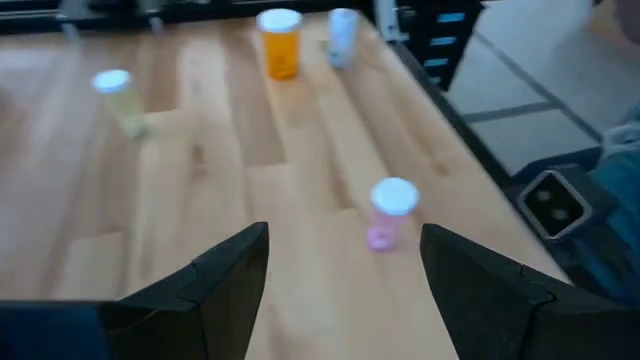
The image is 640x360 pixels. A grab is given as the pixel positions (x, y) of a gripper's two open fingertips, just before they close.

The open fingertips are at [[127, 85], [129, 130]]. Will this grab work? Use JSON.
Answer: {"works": true}

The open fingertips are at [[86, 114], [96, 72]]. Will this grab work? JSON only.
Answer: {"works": false, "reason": "misses"}

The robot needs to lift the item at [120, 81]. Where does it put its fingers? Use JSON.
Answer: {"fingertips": [[98, 116], [152, 98]]}

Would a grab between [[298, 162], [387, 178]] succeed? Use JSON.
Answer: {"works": false, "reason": "misses"}

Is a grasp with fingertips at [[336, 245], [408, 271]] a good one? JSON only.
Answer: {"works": false, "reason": "misses"}

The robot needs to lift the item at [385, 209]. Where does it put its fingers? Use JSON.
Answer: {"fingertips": [[354, 206], [420, 231]]}

